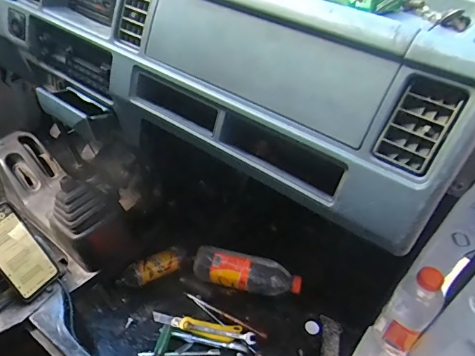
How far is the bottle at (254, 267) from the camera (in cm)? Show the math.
Endpoints: (193, 261), (301, 284)
Real size ≈ 26.0 cm
Size in the image = √((301 − 193)² + (284 − 261)²) = 110 px
Focal length ≈ 410 px
Distance = focal length × real size / size in the image = 410 × 26.0 / 110 = 96.9 cm
